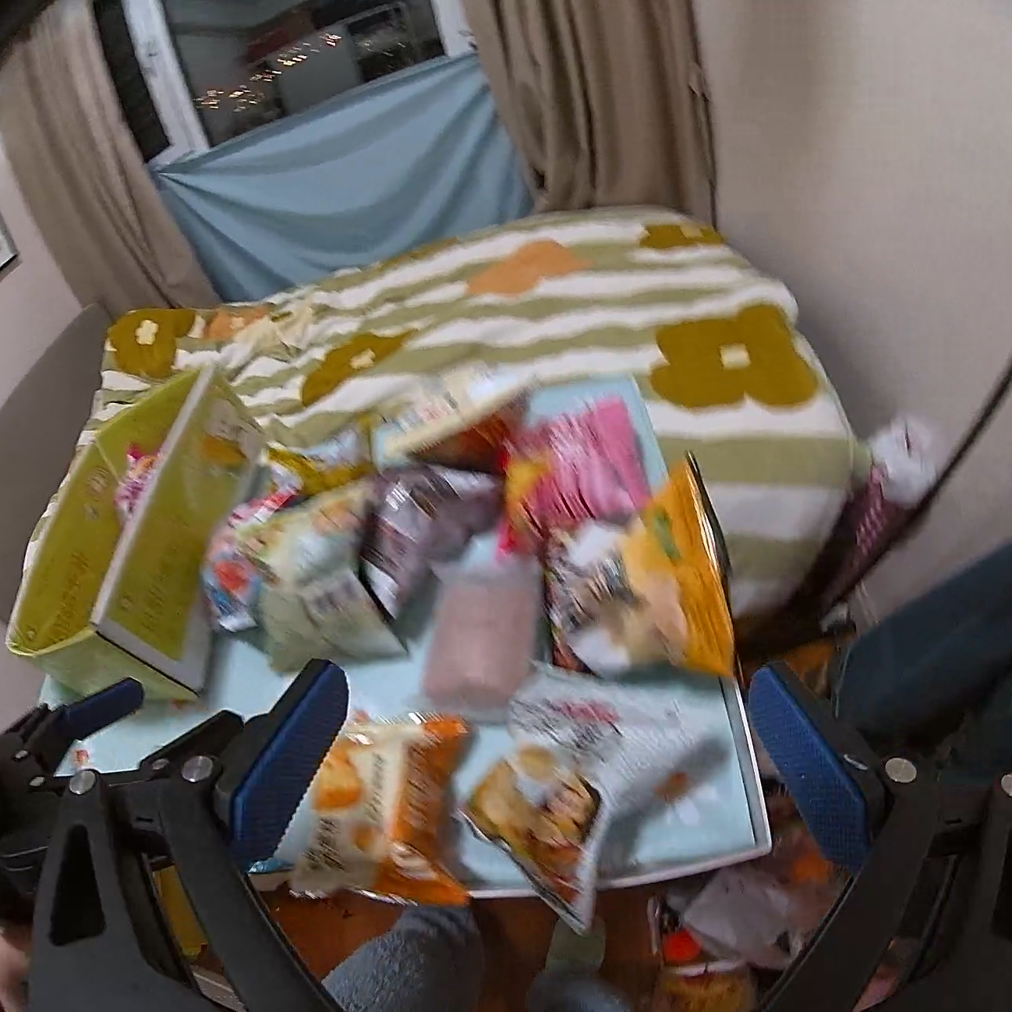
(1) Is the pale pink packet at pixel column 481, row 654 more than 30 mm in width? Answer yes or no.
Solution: yes
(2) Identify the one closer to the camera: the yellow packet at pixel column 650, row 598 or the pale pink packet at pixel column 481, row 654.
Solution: yellow packet
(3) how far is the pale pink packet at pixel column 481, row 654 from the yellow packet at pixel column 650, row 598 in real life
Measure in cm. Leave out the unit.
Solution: 10.4
